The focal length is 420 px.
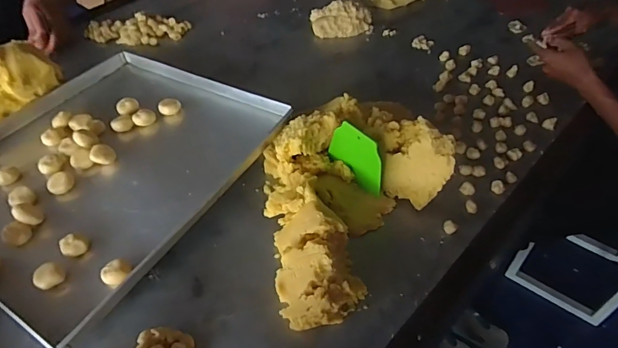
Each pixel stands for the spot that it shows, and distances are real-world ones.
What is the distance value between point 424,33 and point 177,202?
685 millimetres

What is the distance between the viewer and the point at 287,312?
54.7 centimetres

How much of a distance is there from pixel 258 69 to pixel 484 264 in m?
0.87

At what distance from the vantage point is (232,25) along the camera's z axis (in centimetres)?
108.6

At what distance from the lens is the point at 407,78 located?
0.90 m

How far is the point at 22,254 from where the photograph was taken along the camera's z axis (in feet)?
2.18

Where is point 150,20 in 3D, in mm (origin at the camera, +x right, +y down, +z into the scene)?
(-373, -364, 1073)

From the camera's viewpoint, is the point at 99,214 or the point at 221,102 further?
the point at 221,102

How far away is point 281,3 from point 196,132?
20.46 inches

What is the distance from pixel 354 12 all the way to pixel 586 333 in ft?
3.64

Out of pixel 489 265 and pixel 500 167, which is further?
pixel 489 265

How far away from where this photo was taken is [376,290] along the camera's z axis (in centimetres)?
58.3

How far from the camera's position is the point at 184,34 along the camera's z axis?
1.07 m

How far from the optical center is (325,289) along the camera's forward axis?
54.9 cm

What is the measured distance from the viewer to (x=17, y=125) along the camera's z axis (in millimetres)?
869

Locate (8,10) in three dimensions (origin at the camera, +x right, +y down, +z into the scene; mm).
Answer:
(-736, -400, 1147)

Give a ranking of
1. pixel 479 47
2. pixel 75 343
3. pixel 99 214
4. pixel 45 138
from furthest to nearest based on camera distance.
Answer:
pixel 479 47
pixel 45 138
pixel 99 214
pixel 75 343

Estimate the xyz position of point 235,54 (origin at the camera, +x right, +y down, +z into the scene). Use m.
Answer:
(-0.161, -0.267, 0.993)

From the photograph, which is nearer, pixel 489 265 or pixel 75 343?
pixel 75 343

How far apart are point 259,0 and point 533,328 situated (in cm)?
120.3

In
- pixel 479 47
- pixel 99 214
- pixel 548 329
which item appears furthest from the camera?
pixel 548 329

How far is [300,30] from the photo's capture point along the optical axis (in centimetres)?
104.2

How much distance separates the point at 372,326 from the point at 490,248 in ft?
2.74
